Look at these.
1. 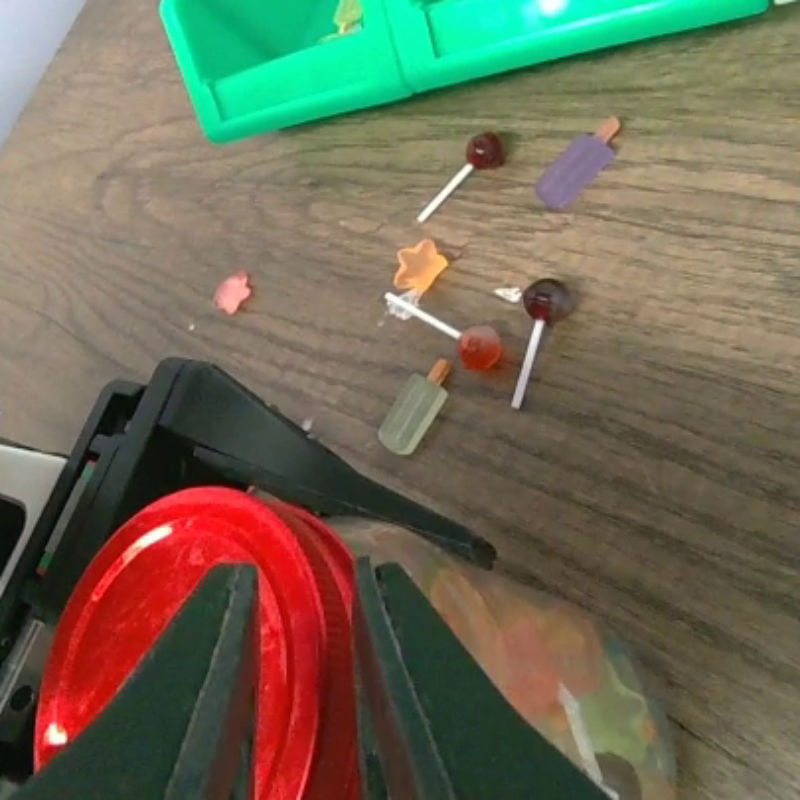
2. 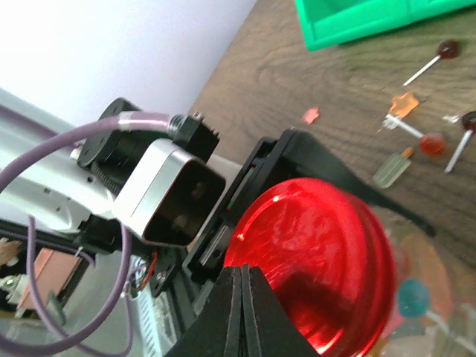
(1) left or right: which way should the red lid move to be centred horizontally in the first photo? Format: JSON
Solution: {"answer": "right"}
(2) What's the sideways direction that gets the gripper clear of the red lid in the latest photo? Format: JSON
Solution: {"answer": "left"}
